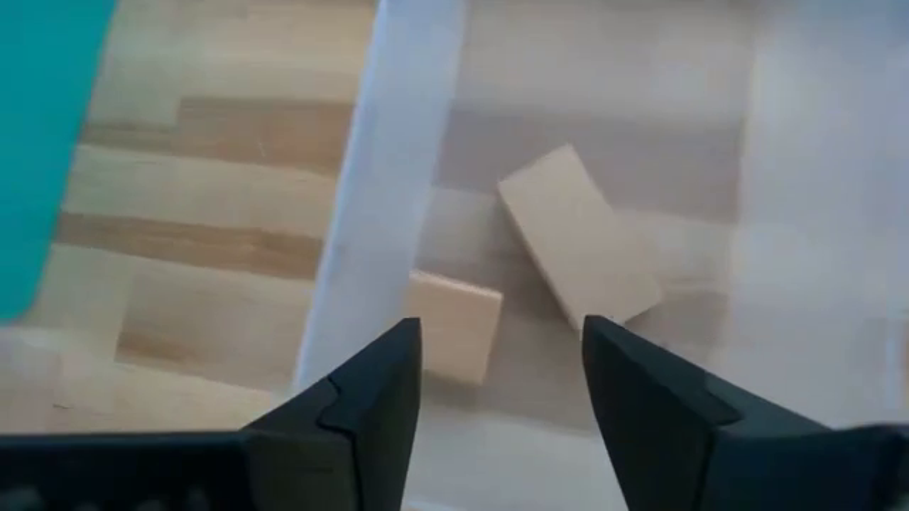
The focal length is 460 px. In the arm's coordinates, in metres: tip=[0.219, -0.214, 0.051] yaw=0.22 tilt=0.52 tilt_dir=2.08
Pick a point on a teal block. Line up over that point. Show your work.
Teal block: at (51, 29)
Going straight down, the gripper lands at: (519, 329)
Offset right in the picture ≈ -0.183 m
Offset up in the picture ≈ 0.119 m
Picture right, in the arm's axes = (cos(yaw), sin(yaw)) = (cos(0.22), sin(0.22)) = (0.976, 0.218)
Picture up, in the arm's axes = (-sin(yaw), cos(yaw)) = (-0.218, 0.976)
Move = offset right × picture right + offset up × picture up = -0.183 × (0.976, 0.218) + 0.119 × (-0.218, 0.976) = (-0.205, 0.076) m
New position = tip + move = (0.219, -0.214) + (-0.205, 0.076) = (0.014, -0.138) m
Length of the move = √((-0.205)² + 0.076²) = 0.219 m
Lined up already (within 0.02 m)? 0.219 ≥ 0.02, so no
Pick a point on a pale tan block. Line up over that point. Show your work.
Pale tan block: at (594, 260)
Going straight down, the gripper lands at: (519, 329)
Offset right in the picture ≈ 0.026 m
Offset up in the picture ≈ 0.024 m
Picture right, in the arm's axes = (cos(yaw), sin(yaw)) = (cos(0.22), sin(0.22)) = (0.976, 0.218)
Picture up, in the arm's axes = (-sin(yaw), cos(yaw)) = (-0.218, 0.976)
Move = offset right × picture right + offset up × picture up = 0.026 × (0.976, 0.218) + 0.024 × (-0.218, 0.976) = (0.020, 0.029) m
New position = tip + move = (0.219, -0.214) + (0.020, 0.029) = (0.239, -0.185) m
Length of the move = √(0.020² + 0.029²) = 0.035 m
Lined up already (within 0.02 m)? 0.035 ≥ 0.02, so no
